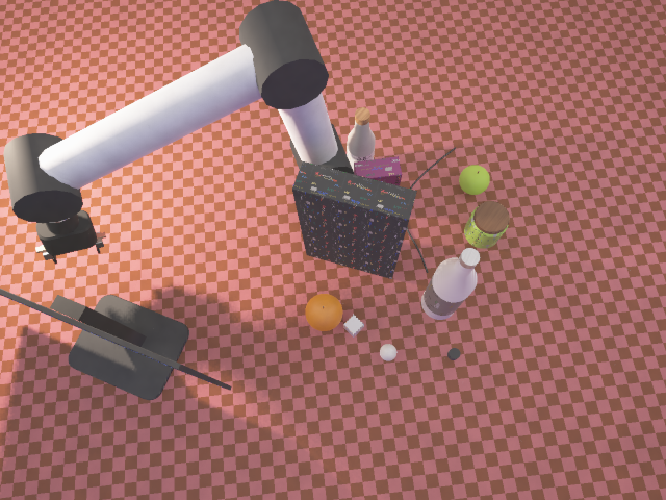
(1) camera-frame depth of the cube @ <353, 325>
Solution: Approximately 106.7 cm.
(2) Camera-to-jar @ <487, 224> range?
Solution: Approximately 106.8 cm.
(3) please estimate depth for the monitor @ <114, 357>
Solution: Approximately 107.7 cm.
